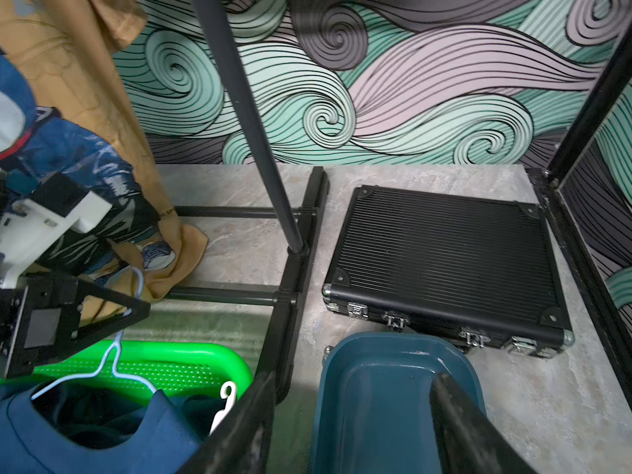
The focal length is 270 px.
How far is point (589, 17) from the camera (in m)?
0.37
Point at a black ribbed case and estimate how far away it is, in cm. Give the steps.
Location: (445, 263)
Edge pixels: (333, 252), (561, 284)
Size in the image = √((561 - 333)² + (284 - 252)²) = 230 px
Actual size ≈ 29.1 cm
Depth = focal length · actual size / size in the image = 270 · 29.1 / 230 = 34.2 cm
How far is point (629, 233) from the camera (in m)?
0.39
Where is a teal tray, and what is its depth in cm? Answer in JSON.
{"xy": [370, 409], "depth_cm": 31.4}
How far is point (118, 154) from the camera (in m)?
0.38
